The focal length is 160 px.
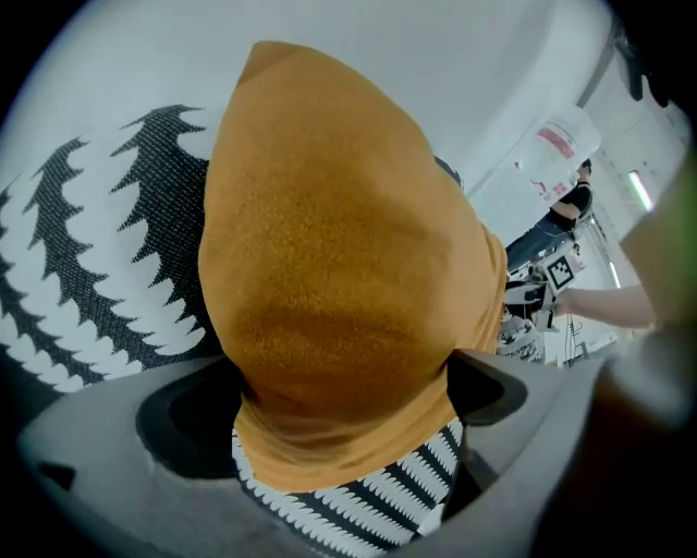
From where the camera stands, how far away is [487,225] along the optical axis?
2.150 ft
